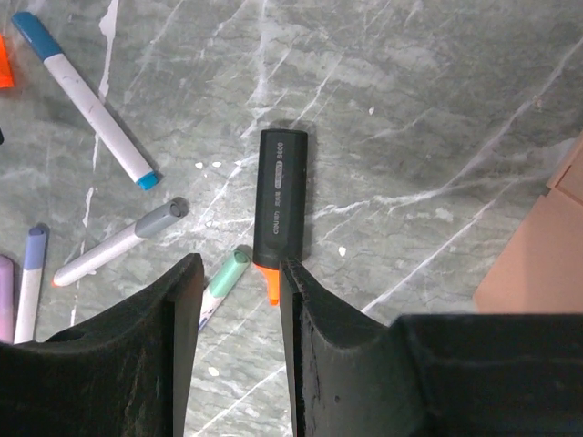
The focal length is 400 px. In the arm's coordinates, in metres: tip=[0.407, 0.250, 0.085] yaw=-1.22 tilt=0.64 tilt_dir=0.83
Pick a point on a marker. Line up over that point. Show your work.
Marker: pixel (279, 213)
Where the gripper would land: (284, 218)
Error right in the image ≈ -0.002 m
Error up in the image ≈ 0.002 m
Image right, in the arm's axes = (cos(yaw), sin(yaw)) = (cos(-1.22), sin(-1.22)) = (0.344, -0.939)
Image up, in the arm's axes = (-sin(yaw), cos(yaw)) = (0.939, 0.344)
Move = error right · image right + error up · image up = -0.002 · (0.344, -0.939) + 0.002 · (0.939, 0.344) = (0.001, 0.003) m
Target = tip + move = (0.407, 0.250) + (0.001, 0.003) = (0.408, 0.253) m
Length of the move = √(0.001² + 0.003²) = 0.003 m
Lined up before the move (within 0.02 m)? 0.003 < 0.02, so yes
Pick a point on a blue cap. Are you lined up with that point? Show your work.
Blue cap: pixel (27, 23)
Where the gripper would land: (284, 218)
Error right in the image ≈ -0.153 m
Error up in the image ≈ 0.101 m
Image right, in the arm's axes = (cos(yaw), sin(yaw)) = (cos(-1.22), sin(-1.22)) = (0.344, -0.939)
Image up, in the arm's axes = (-sin(yaw), cos(yaw)) = (0.939, 0.344)
Move = error right · image right + error up · image up = -0.153 · (0.344, -0.939) + 0.101 · (0.939, 0.344) = (0.042, 0.178) m
Target = tip + move = (0.407, 0.250) + (0.042, 0.178) = (0.449, 0.428) m
Length of the move = √(0.042² + 0.178²) = 0.183 m
Lined up (within 0.02 m)? 0.183 ≥ 0.02, so no
